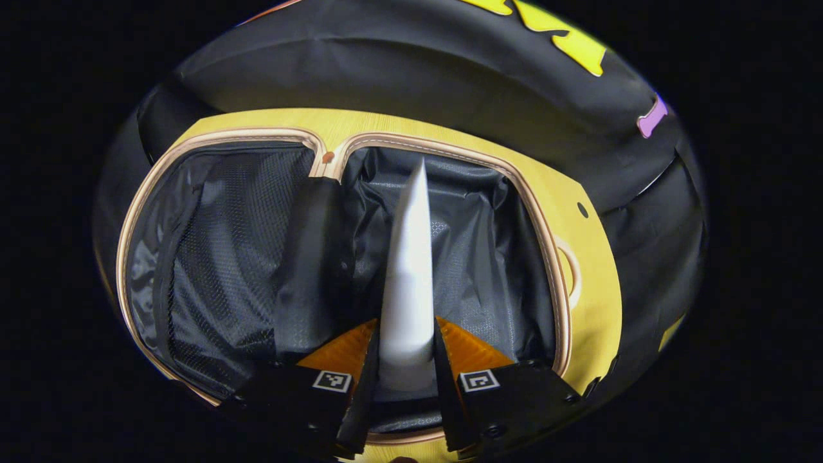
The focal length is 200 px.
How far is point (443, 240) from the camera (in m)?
0.220
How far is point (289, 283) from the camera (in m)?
0.100
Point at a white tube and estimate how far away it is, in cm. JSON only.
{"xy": [407, 319], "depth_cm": 11.3}
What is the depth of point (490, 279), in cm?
21.3
